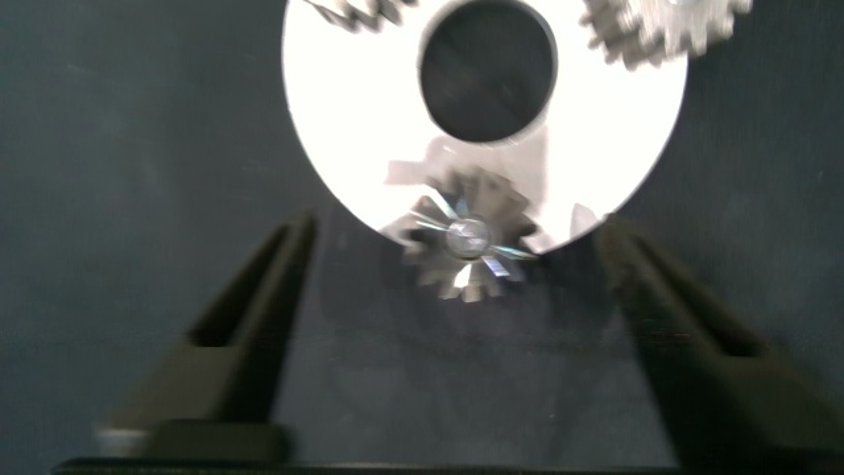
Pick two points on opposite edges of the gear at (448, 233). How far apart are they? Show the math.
Real size ≈ 3.6 cm
Opposite edges: (407, 232), (519, 237)
Size in the image = sqrt((519 - 407)^2 + (237 - 232)^2) = 112 px
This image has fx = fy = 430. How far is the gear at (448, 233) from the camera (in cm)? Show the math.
Distance from the camera = focal length * real size / size in the image = 430 * 3.6 / 112 = 13.8 cm
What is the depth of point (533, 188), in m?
0.159
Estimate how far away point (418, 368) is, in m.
0.185
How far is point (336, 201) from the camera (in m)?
0.169
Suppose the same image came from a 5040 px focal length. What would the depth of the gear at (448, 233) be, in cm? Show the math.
Distance from the camera = focal length * real size / size in the image = 5040 * 3.6 / 112 = 162.0 cm
